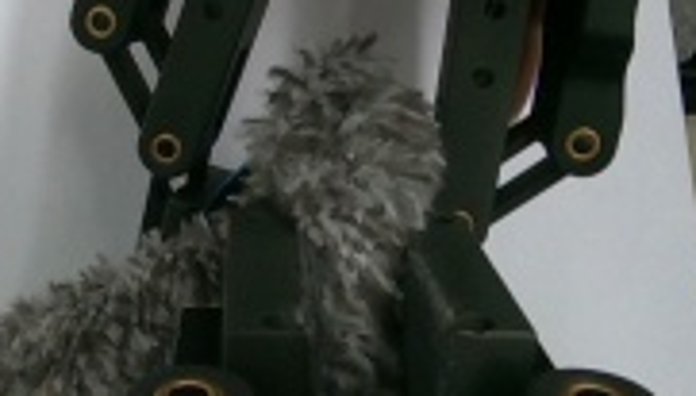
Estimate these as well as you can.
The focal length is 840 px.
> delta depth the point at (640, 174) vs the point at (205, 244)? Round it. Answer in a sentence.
The point at (640, 174) sits deeper in the scene than the point at (205, 244), by 11 centimetres.
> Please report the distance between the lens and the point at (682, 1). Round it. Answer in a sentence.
As far as I can tell, the point at (682, 1) is 105 centimetres from the camera.
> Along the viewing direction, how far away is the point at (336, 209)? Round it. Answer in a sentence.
The distance between the camera and the point at (336, 209) comes out to 9 centimetres.
